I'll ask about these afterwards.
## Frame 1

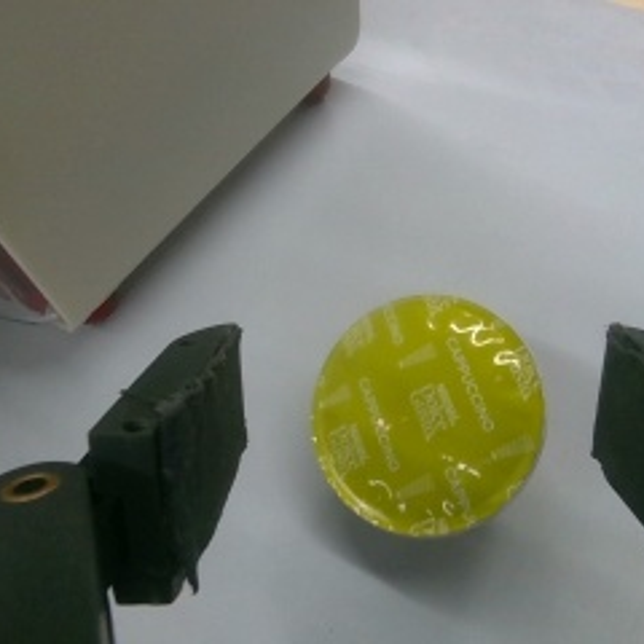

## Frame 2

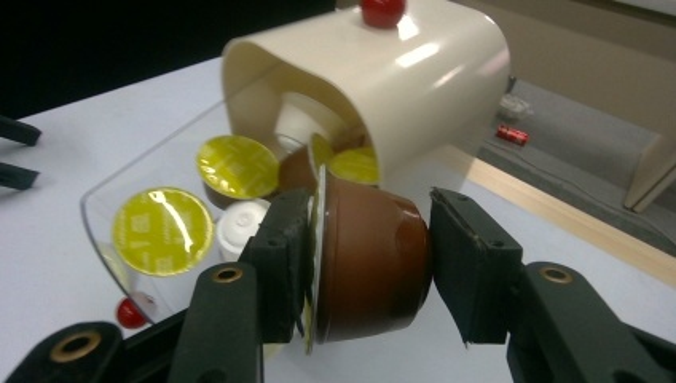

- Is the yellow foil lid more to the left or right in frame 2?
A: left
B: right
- A: left
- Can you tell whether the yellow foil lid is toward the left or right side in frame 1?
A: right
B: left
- A: right
